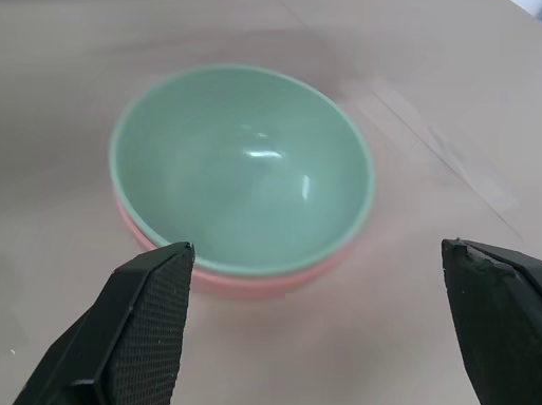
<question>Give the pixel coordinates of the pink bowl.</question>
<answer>(234, 278)</answer>
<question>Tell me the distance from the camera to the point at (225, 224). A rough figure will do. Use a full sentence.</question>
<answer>Seen from the camera, the point at (225, 224) lies at a depth of 27 centimeters.</answer>
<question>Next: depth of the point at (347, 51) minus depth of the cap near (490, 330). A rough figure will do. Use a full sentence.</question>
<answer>This photo doesn't show any cap.</answer>
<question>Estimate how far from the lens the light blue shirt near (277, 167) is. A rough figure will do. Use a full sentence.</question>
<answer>No light blue shirt in view, so I can't say.</answer>
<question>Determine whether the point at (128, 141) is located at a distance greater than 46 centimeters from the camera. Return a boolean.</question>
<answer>False</answer>
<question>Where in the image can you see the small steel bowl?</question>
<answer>This image doesn't seem to have a small steel bowl in it.</answer>
